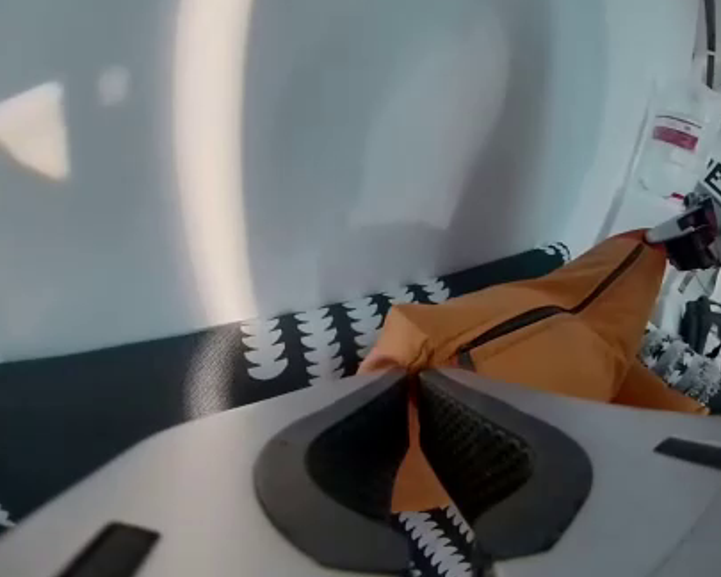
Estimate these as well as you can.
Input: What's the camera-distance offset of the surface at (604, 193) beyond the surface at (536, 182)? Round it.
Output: 9 inches
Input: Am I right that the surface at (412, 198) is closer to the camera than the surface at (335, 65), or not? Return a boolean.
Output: false
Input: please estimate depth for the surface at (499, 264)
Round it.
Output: 20 inches
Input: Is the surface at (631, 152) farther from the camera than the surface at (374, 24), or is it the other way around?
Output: the surface at (631, 152)
